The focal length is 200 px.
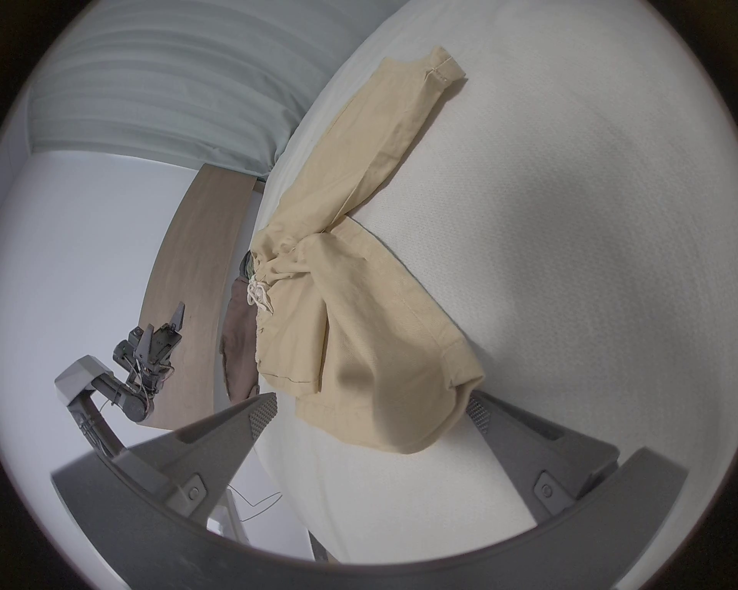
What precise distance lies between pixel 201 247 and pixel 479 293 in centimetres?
121.3

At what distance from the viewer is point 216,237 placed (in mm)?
894

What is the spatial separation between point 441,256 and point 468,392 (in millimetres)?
66

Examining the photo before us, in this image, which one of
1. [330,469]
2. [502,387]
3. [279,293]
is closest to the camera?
[502,387]

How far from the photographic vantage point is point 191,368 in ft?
2.176

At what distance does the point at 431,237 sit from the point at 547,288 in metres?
0.062

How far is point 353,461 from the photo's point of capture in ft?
0.390

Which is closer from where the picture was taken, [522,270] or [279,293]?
[522,270]

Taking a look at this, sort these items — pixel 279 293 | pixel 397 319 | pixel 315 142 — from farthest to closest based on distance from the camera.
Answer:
pixel 315 142
pixel 279 293
pixel 397 319

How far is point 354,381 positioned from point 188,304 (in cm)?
103.3

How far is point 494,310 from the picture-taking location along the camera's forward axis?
7.2cm

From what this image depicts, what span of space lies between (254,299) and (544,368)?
41.0 cm

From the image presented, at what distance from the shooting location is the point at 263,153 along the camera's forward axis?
3.231 ft

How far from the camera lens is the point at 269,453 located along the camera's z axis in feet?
0.886

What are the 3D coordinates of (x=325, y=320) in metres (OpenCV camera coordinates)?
(-0.038, 0.022, 0.174)

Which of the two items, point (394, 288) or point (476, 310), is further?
point (394, 288)

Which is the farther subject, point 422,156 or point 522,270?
point 422,156

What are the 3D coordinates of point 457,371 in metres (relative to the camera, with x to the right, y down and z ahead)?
(0.038, 0.032, 0.078)

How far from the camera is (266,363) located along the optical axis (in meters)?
0.269

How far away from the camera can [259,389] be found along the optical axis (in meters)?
0.370

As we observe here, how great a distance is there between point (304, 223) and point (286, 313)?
13.4cm

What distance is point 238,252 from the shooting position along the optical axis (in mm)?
954

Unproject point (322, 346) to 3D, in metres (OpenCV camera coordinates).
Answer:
(-0.041, 0.045, 0.174)
